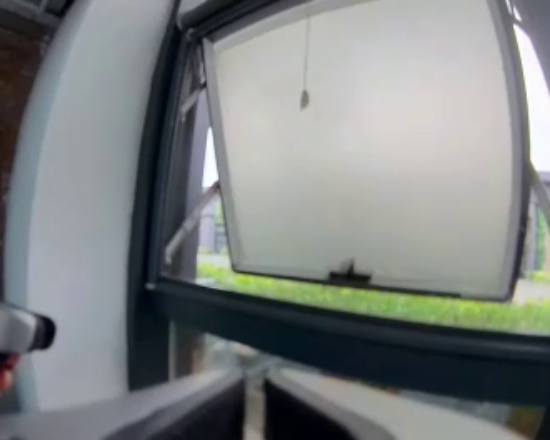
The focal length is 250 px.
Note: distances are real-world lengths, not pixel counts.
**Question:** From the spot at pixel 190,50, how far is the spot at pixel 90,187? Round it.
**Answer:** ~50 cm

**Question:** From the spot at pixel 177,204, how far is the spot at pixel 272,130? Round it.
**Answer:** ~34 cm

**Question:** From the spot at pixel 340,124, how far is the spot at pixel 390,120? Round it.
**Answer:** ~12 cm

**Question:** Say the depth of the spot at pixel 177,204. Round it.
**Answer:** About 68 cm from the camera.

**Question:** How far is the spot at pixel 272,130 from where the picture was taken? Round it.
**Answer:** I'd say 71 cm.

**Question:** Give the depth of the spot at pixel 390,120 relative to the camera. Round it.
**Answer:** It's roughly 56 cm from the lens.

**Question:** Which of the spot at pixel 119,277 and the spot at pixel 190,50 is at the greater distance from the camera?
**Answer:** The spot at pixel 190,50 is further.

